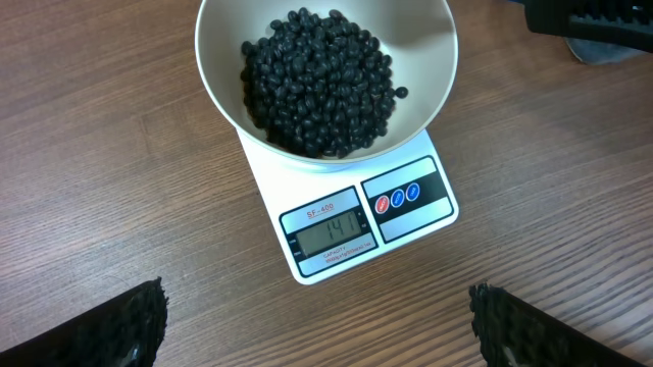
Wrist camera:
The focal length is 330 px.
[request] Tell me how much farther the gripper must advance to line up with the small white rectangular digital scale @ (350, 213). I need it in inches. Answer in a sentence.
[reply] The forward offset of the small white rectangular digital scale @ (350, 213) from the gripper's fingertips along the tool axis is 6.5 in.
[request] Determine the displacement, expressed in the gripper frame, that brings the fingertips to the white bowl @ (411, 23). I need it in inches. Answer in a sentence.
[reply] Your fingertips get to the white bowl @ (411, 23) if you move the hand 2.5 in to the right, 2.8 in up and 8.2 in forward.
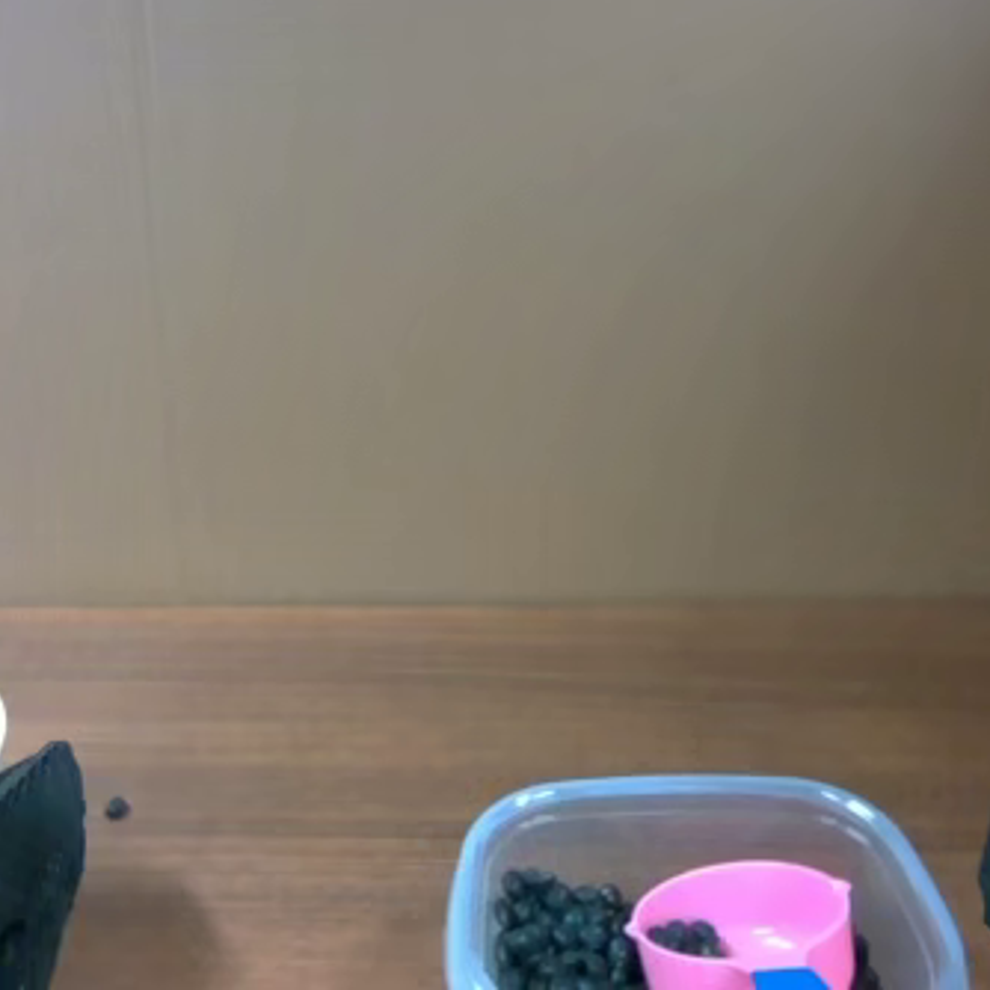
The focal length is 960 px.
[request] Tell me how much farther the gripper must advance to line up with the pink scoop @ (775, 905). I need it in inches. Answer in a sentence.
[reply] The forward offset of the pink scoop @ (775, 905) from the gripper's fingertips along the tool axis is 7.1 in.
